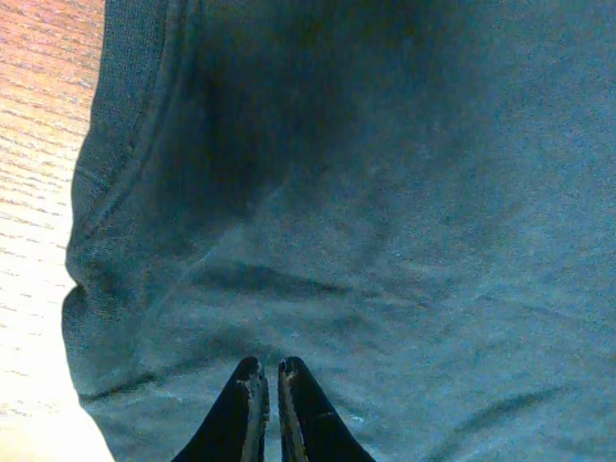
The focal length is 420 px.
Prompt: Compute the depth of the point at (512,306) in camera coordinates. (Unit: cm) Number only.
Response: 16.8

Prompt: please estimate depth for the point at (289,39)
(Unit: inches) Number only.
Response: 4.9

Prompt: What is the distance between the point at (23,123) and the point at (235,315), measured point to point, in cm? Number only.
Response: 9.2

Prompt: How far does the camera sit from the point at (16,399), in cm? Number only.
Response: 14.5

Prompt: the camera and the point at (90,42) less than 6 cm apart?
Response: No

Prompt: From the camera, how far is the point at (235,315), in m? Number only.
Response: 0.147

